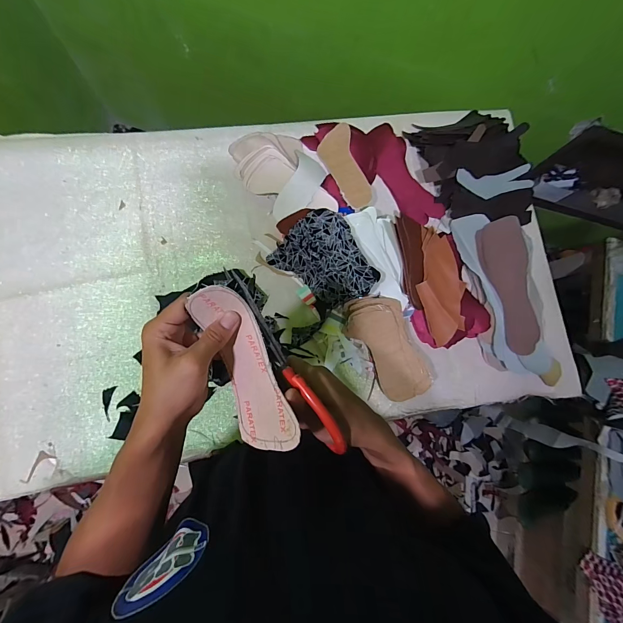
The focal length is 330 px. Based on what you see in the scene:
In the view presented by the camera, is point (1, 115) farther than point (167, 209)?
Yes

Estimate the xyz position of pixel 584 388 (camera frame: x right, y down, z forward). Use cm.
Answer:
(65.4, 18.4, 78.1)

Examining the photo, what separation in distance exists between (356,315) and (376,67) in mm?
724

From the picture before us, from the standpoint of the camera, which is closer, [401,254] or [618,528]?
[401,254]

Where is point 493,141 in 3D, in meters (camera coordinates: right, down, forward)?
(0.341, -0.318, 0.610)

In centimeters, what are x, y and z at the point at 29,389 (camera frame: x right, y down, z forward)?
(-46.0, 12.7, 53.1)

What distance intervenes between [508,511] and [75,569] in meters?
1.479

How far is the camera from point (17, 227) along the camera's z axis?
1.833 ft

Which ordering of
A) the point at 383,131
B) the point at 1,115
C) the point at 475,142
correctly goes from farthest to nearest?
the point at 1,115 → the point at 383,131 → the point at 475,142

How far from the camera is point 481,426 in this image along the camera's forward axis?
1.312 m

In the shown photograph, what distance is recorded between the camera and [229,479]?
0.491 m

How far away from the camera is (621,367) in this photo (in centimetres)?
73.8

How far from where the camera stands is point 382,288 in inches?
23.20

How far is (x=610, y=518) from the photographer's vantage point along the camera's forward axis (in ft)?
2.323

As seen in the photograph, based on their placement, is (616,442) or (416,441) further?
(416,441)

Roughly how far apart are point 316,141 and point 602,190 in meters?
1.193

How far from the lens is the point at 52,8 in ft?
2.920

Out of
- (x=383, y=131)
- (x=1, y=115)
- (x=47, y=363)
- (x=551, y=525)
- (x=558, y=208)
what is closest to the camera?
(x=47, y=363)

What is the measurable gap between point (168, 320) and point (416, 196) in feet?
1.788

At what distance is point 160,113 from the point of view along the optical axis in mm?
1160

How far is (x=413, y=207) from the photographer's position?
2.124ft

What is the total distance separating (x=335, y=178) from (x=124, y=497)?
590 mm

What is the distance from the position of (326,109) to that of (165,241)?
2.265 feet
